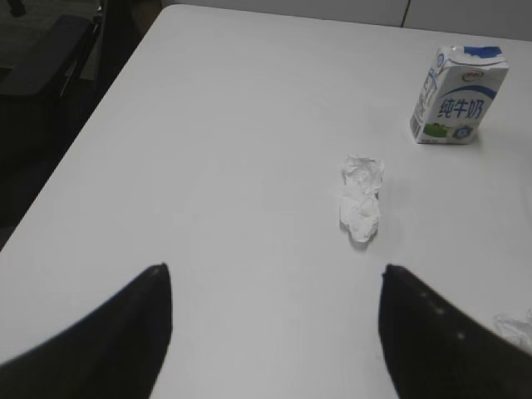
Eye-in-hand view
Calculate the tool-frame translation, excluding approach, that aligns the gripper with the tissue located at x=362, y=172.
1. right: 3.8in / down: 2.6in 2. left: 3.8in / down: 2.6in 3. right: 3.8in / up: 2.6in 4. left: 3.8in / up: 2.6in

1

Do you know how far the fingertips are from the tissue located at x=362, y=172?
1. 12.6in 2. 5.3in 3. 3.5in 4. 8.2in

1

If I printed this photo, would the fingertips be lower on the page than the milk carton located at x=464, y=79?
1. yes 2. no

1

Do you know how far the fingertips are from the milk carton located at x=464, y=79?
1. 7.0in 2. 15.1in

2

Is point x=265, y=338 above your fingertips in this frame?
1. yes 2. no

2

